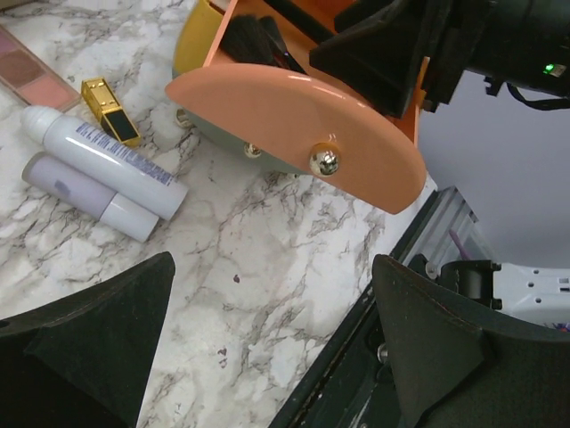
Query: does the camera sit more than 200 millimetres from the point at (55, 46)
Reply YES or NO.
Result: YES
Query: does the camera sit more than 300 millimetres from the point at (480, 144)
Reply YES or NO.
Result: YES
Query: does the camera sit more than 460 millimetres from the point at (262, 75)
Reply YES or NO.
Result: NO
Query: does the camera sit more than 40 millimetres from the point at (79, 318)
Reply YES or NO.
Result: YES
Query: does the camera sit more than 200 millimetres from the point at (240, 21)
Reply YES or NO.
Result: YES
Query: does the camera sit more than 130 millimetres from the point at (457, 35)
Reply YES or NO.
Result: YES
